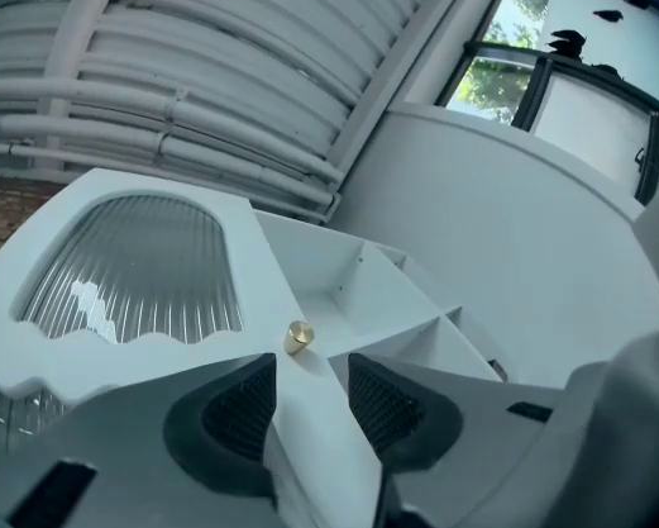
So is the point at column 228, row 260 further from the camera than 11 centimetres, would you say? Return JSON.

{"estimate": true}

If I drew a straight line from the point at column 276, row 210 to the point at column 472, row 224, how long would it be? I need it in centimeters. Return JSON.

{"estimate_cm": 107.4}

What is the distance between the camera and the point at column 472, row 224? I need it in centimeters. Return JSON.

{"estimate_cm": 73.8}

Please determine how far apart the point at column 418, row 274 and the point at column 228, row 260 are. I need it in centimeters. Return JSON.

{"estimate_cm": 74.1}

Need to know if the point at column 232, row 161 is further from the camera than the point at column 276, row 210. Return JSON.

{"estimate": false}

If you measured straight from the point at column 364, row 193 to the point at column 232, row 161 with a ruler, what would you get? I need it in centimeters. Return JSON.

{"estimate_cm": 83.3}

